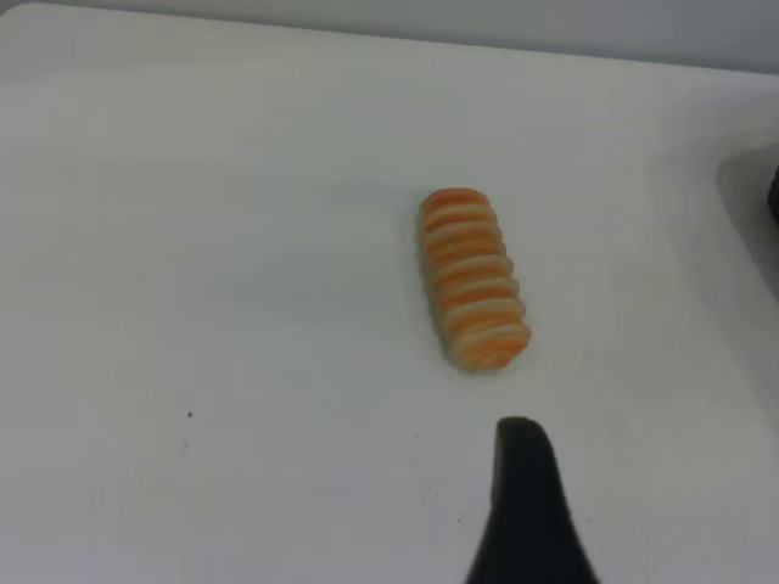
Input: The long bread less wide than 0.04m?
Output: no
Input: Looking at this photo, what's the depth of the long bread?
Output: The estimated depth of the long bread from the camera is 0.528m.
